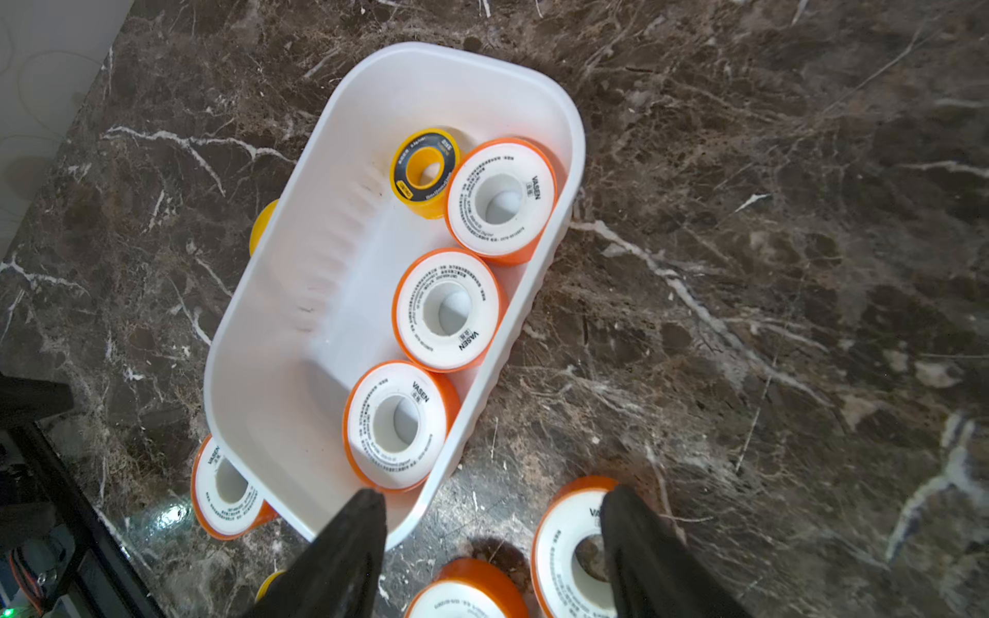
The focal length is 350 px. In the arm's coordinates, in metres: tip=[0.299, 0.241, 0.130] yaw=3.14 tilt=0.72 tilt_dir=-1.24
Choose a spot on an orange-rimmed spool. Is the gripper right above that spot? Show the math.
Orange-rimmed spool: pixel (232, 509)
Spot straight below the gripper: (549, 440)
Error right in the image ≈ -0.217 m
Error up in the image ≈ -0.050 m
Image right, in the arm's axes = (cos(yaw), sin(yaw)) = (cos(3.14), sin(3.14)) = (-1.000, 0.002)
Image up, in the arm's axes = (-sin(yaw), cos(yaw)) = (-0.002, -1.000)
Move = error right × image right + error up × image up = -0.217 × (-1.000, 0.002) + (-0.050) × (-0.002, -1.000) = (0.217, 0.050) m
New position = tip + move = (0.299, 0.241) + (0.217, 0.050) = (0.516, 0.291) m
Length of the move = √(0.217² + 0.050²) = 0.223 m
Lined up (within 0.02 m)? 0.223 ≥ 0.02, so no
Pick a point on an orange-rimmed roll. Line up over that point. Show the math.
Orange-rimmed roll: pixel (472, 588)
Spot straight below the gripper: (549, 440)
Error right in the image ≈ -0.040 m
Error up in the image ≈ -0.069 m
Image right, in the arm's axes = (cos(yaw), sin(yaw)) = (cos(3.14), sin(3.14)) = (-1.000, 0.002)
Image up, in the arm's axes = (-sin(yaw), cos(yaw)) = (-0.002, -1.000)
Move = error right × image right + error up × image up = -0.040 × (-1.000, 0.002) + (-0.069) × (-0.002, -1.000) = (0.040, 0.069) m
New position = tip + move = (0.299, 0.241) + (0.040, 0.069) = (0.339, 0.310) m
Length of the move = √(0.040² + 0.069²) = 0.080 m
Lined up before moving (within 0.02 m)? 0.080 ≥ 0.02, so no
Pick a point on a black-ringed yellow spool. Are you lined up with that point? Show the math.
Black-ringed yellow spool: pixel (427, 157)
Spot straight below the gripper: (549, 440)
Error right in the image ≈ -0.075 m
Error up in the image ≈ 0.172 m
Image right, in the arm's axes = (cos(yaw), sin(yaw)) = (cos(3.14), sin(3.14)) = (-1.000, 0.002)
Image up, in the arm's axes = (-sin(yaw), cos(yaw)) = (-0.002, -1.000)
Move = error right × image right + error up × image up = -0.075 × (-1.000, 0.002) + 0.172 × (-0.002, -1.000) = (0.075, -0.172) m
New position = tip + move = (0.299, 0.241) + (0.075, -0.172) = (0.374, 0.069) m
Length of the move = √(0.075² + (-0.172)²) = 0.188 m
Lined up (within 0.02 m)? 0.188 ≥ 0.02, so no
